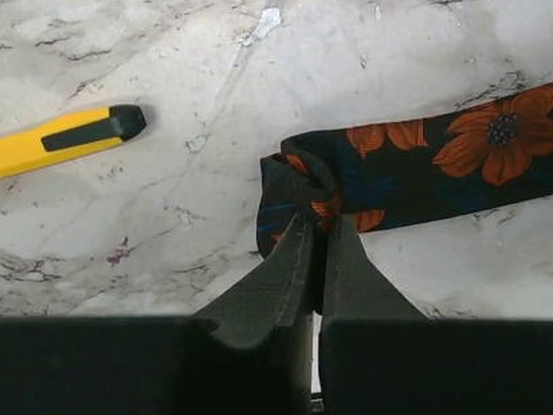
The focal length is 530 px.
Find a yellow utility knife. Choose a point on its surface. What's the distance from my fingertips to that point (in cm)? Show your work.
Where the fingertips would meet: at (325, 227), depth: about 14.9 cm
Yellow utility knife: at (31, 143), depth: about 19.7 cm
Ahead = object depth - fingertip depth = 19.7 - 14.9 = 4.8 cm
Right of the fingertips: about -11.3 cm
Down from the fingertips: about -2.6 cm
Distance = sqrt(ahead^2 + right^2 + down^2) = sqrt(4.8^2 + (-11.3)^2 + (-2.6)^2) = 12.5 cm
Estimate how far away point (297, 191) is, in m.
0.162
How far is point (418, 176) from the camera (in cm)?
19.0
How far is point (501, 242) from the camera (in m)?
0.204
